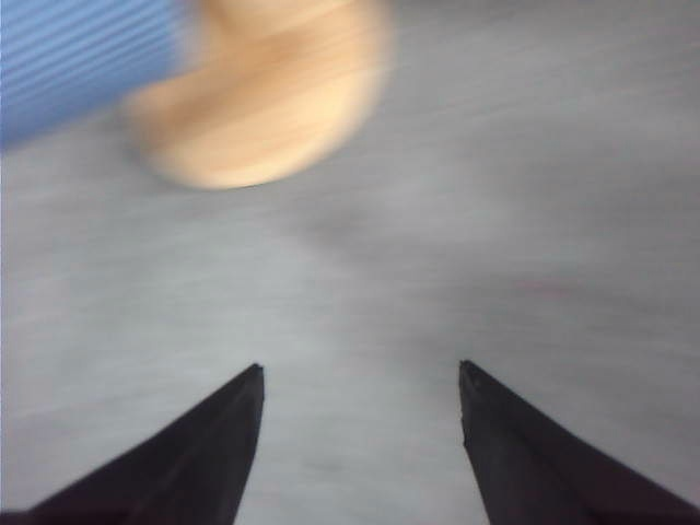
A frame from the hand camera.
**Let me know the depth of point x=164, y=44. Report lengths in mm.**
159

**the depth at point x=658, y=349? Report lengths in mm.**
234

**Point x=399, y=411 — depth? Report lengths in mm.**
246

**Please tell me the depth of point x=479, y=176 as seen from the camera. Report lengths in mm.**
270

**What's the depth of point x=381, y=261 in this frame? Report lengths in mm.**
268

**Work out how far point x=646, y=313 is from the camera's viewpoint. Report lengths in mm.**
239

